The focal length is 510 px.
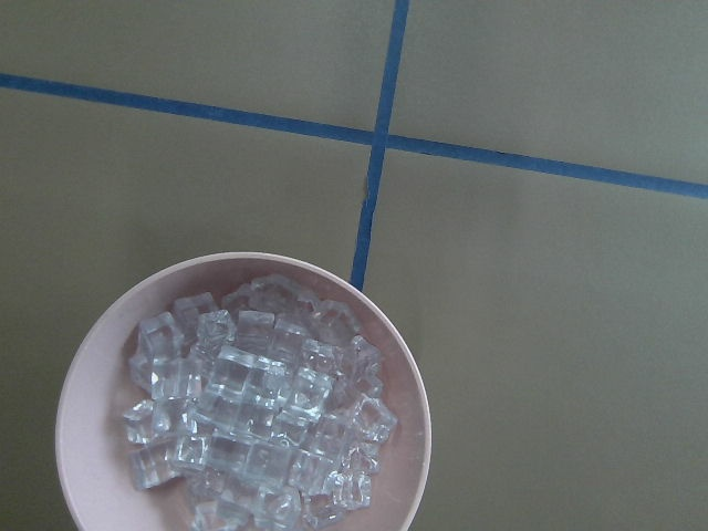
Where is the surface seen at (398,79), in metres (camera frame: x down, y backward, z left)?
(-0.136, -0.375, -0.032)

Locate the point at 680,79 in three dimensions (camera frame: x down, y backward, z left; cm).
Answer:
(-13.7, -37.8, -24.2)

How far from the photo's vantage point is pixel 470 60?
37.6cm

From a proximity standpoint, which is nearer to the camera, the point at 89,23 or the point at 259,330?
the point at 259,330

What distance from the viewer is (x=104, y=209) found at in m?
0.371

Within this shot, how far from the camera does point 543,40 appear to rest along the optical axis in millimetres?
377

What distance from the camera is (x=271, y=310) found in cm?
32.4

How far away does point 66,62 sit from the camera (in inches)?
14.66

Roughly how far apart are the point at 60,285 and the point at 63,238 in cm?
3.5

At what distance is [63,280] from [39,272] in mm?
19

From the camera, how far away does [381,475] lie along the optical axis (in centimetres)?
32.2

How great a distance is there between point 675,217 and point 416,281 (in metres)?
0.198

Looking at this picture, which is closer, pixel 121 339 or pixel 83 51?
pixel 121 339

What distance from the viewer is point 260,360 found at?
0.314 metres

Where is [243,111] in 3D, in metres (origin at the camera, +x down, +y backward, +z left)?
(-0.112, -0.374, 0.081)

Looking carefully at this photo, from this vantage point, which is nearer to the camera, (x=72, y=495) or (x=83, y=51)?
(x=72, y=495)

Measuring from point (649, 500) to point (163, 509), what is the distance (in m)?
0.343

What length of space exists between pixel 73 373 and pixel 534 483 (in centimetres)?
31.6

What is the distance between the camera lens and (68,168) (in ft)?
1.219

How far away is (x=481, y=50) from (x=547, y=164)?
9.7 cm

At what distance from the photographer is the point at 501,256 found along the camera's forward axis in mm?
375
